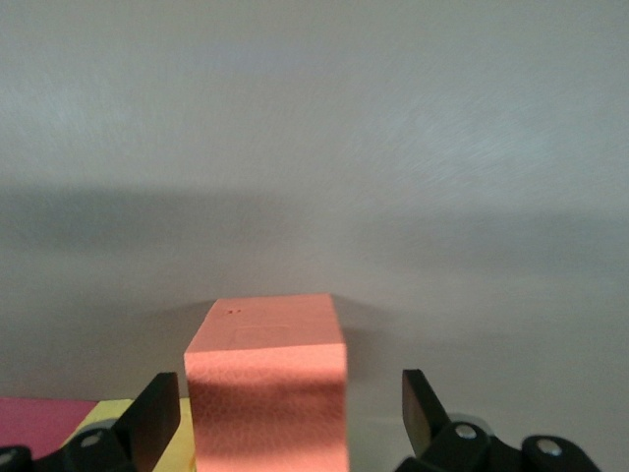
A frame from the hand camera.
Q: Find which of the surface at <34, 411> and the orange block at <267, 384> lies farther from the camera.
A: the surface at <34, 411>
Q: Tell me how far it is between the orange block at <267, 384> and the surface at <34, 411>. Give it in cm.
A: 14 cm
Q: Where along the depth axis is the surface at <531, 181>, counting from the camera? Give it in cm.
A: 19 cm
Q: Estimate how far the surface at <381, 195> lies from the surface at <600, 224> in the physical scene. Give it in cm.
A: 12 cm
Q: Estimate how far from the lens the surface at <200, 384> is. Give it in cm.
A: 14 cm
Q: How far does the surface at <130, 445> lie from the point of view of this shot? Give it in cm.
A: 11 cm
